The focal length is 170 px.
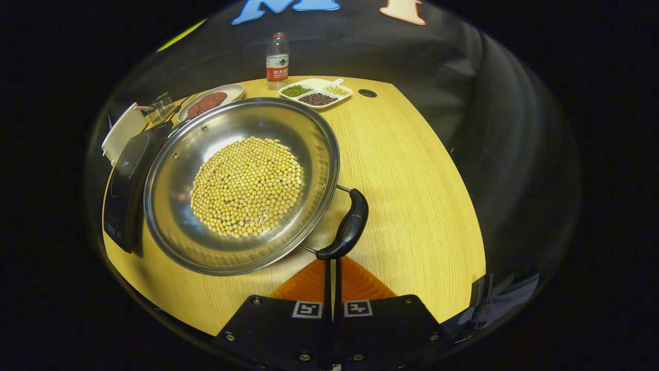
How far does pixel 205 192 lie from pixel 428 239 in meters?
0.32

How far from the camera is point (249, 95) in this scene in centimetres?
36.0

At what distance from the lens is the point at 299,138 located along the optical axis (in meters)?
0.22

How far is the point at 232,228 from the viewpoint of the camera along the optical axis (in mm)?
169

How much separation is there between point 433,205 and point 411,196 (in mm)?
43

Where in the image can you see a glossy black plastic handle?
(346, 226)

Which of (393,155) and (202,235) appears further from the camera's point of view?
(393,155)

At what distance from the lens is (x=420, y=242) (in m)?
0.19

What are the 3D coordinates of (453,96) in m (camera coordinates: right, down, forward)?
(0.499, -0.425, 0.419)

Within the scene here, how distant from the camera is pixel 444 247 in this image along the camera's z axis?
186 millimetres

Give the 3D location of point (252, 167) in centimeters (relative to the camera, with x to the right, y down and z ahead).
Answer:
(-11.0, -3.6, 21.4)

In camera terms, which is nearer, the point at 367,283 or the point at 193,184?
the point at 367,283

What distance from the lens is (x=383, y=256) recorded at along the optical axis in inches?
7.04

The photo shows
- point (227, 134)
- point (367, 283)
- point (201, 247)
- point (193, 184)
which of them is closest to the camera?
point (367, 283)

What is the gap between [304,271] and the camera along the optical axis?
0.366ft

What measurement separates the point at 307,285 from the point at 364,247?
10.9 centimetres

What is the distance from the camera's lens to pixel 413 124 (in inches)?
12.96

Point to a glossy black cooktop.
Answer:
(123, 191)

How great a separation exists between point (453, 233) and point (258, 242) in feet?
0.91
